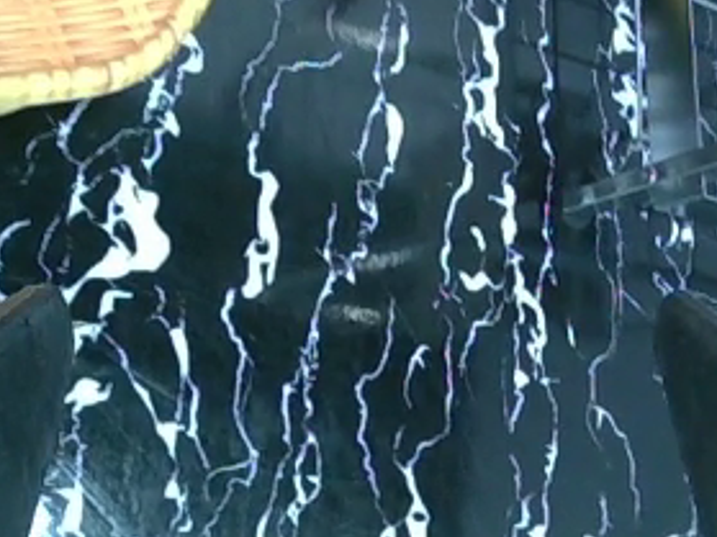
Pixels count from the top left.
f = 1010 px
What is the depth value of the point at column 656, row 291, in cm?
About 52.4 cm
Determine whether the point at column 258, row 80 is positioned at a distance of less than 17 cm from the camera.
No
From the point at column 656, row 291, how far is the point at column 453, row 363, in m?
About 0.141 m
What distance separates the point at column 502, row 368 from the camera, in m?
About 0.461 m
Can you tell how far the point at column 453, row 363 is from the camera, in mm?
About 447 mm
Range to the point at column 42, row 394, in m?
About 0.135 m
